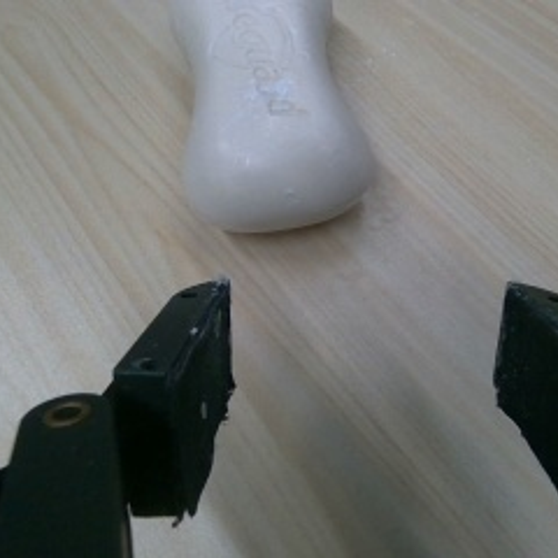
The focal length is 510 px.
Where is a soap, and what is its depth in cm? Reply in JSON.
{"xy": [273, 110], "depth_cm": 12.9}
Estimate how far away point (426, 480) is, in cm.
12.7
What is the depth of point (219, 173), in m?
0.127
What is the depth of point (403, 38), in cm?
17.8
